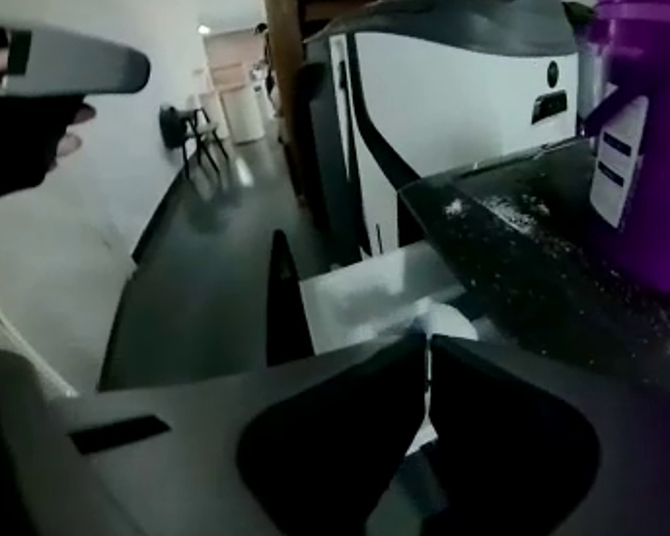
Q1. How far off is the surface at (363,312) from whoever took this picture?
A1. The surface at (363,312) sits about 22.6 cm away.

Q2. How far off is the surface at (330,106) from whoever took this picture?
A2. The surface at (330,106) sits about 64.5 cm away.

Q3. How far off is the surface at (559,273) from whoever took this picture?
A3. The surface at (559,273) sits about 14.4 cm away.

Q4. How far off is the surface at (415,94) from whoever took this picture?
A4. The surface at (415,94) sits about 41.1 cm away.

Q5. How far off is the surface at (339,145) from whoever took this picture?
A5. The surface at (339,145) sits about 68.1 cm away.

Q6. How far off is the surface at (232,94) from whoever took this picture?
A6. The surface at (232,94) sits about 328.7 cm away.

